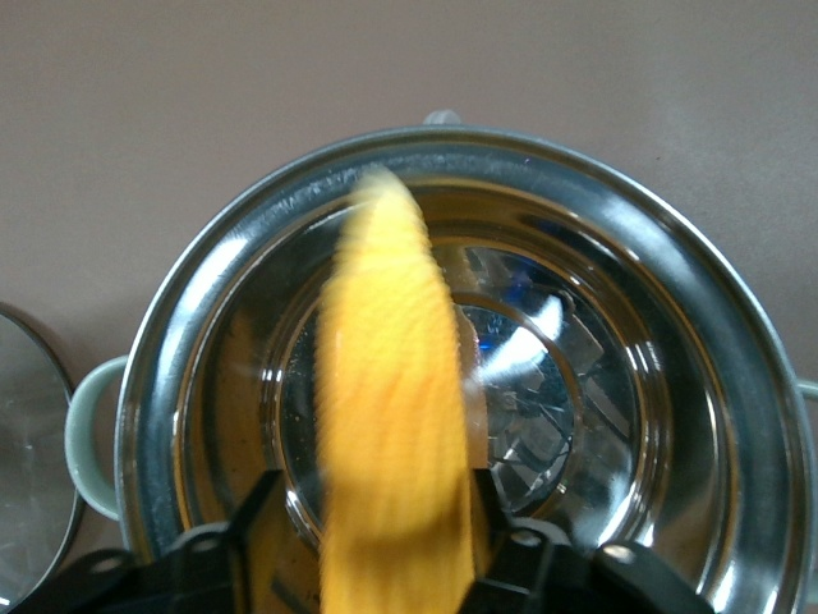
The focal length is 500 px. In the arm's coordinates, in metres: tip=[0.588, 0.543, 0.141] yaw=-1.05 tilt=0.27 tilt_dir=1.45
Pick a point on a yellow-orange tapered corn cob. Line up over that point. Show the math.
Yellow-orange tapered corn cob: pixel (382, 422)
Going straight down, the gripper lands at: (379, 489)
Error right in the image ≈ 0.001 m
Error up in the image ≈ 0.022 m
Image right, in the arm's axes = (cos(yaw), sin(yaw)) = (cos(-1.05), sin(-1.05)) = (0.498, -0.867)
Image up, in the arm's axes = (-sin(yaw), cos(yaw)) = (0.867, 0.498)
Move = error right × image right + error up × image up = 0.001 × (0.498, -0.867) + 0.022 × (0.867, 0.498) = (0.020, 0.010) m
New position = tip + move = (0.588, 0.543) + (0.020, 0.010) = (0.608, 0.553) m
Length of the move = √(0.020² + 0.010²) = 0.022 m
Lined up before the move (within 0.02 m)? 0.022 ≥ 0.02, so no
